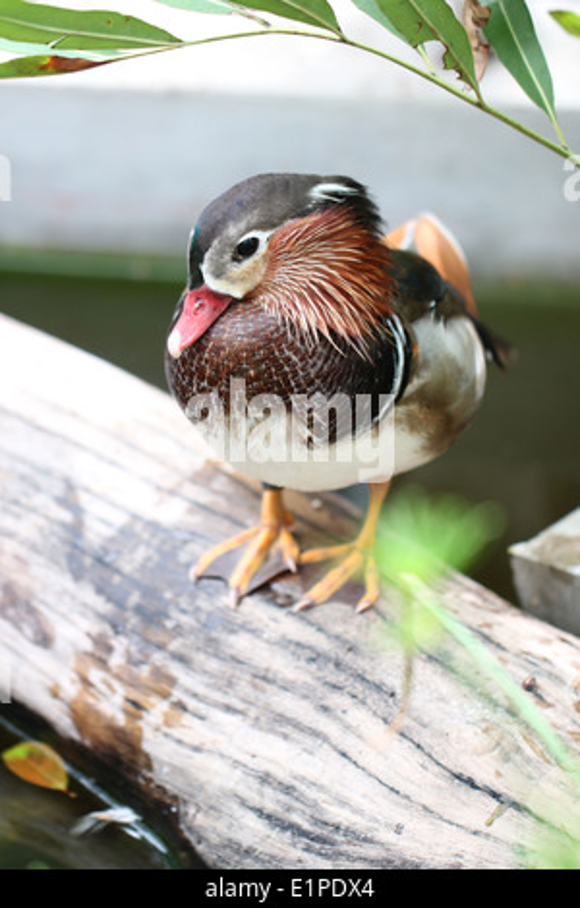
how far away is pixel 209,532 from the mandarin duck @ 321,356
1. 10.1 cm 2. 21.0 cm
2
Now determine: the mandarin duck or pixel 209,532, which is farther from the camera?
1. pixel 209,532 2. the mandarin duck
1
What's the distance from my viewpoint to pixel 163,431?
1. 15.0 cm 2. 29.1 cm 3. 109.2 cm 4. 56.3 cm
3
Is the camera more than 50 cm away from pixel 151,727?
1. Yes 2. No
1
